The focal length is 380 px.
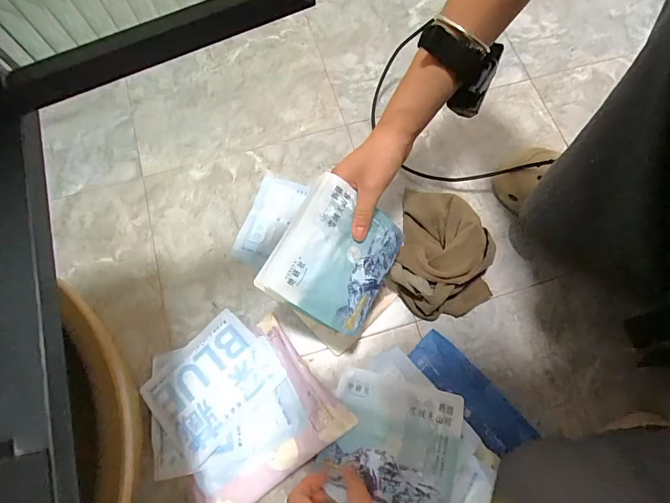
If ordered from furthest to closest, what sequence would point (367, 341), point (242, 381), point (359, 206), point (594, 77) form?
point (594, 77) → point (367, 341) → point (242, 381) → point (359, 206)

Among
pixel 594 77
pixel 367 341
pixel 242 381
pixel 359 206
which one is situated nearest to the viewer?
pixel 359 206

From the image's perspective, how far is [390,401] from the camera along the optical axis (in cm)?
40.8

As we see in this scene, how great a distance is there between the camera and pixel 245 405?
0.412m

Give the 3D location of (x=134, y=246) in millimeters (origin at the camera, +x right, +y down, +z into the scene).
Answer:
(-267, -6, 511)

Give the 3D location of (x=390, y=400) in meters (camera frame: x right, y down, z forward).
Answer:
(0.059, 0.158, 0.409)

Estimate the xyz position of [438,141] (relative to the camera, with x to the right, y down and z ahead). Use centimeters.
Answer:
(15.1, -16.1, 56.3)

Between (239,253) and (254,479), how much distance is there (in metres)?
0.259

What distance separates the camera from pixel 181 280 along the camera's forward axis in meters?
0.499

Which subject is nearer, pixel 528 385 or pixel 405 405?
pixel 405 405

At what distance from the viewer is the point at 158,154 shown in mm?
560

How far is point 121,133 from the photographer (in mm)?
546

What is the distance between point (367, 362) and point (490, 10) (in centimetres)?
37.8

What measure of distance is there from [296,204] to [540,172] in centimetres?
31.4

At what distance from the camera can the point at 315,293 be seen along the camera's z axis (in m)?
0.375

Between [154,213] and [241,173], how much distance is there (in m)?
0.128

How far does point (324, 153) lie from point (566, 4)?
487 millimetres

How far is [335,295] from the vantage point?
384 millimetres

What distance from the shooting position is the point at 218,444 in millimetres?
397

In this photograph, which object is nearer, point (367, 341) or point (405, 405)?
point (405, 405)

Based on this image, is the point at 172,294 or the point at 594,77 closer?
the point at 172,294

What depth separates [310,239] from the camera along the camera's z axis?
37.4cm

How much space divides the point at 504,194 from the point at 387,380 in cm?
28.9
